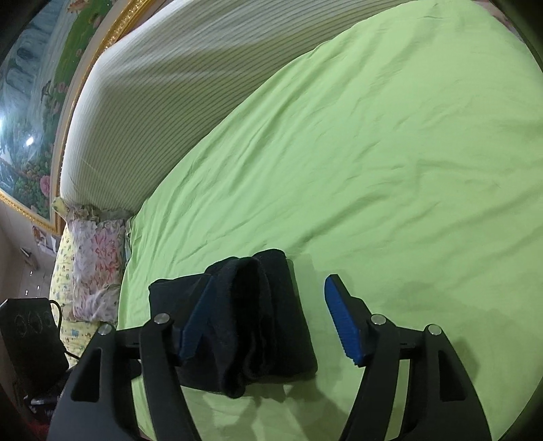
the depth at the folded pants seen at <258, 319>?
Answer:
0.143 meters, roughly.
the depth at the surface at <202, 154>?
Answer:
0.384 meters, roughly.
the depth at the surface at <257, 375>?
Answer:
0.123 meters, roughly.
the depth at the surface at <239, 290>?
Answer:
0.146 meters, roughly.
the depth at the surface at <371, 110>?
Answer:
0.188 meters, roughly.
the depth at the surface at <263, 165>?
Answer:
0.294 meters, roughly.
